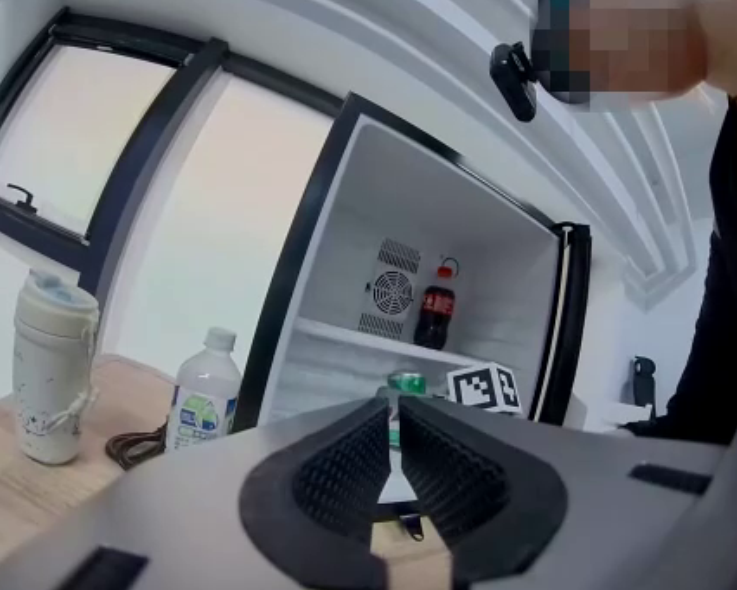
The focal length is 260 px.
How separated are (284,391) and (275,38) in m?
1.08

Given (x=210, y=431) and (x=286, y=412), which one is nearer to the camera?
(x=210, y=431)

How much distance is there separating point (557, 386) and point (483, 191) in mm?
314

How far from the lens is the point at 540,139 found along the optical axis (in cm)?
98.6

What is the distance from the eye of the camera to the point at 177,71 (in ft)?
2.01

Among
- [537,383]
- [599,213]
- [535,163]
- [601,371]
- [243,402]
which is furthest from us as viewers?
[601,371]

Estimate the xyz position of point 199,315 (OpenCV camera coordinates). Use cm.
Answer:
(-53.6, 7.6, 76.4)

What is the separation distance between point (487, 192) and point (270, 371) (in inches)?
13.21

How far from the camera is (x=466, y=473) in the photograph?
0.07 meters

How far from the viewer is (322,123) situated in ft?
3.06

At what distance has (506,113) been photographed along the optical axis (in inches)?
35.11

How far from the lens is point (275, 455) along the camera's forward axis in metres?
0.07

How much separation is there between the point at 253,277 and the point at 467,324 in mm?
674

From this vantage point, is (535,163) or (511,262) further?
(535,163)

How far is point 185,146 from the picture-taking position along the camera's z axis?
2.394ft

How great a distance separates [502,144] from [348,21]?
75.4 centimetres

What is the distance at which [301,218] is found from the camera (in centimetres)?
22.8

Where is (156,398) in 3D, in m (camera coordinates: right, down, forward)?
(-0.407, 0.209, 0.421)

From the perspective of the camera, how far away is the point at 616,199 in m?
1.16

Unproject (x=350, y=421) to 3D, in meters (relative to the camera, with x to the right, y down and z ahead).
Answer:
(-0.007, 0.045, 0.090)

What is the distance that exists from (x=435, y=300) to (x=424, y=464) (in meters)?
0.40

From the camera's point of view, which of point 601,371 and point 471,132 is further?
point 601,371

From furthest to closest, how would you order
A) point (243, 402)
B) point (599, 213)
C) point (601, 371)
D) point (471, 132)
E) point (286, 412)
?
point (601, 371) > point (599, 213) > point (471, 132) > point (286, 412) > point (243, 402)
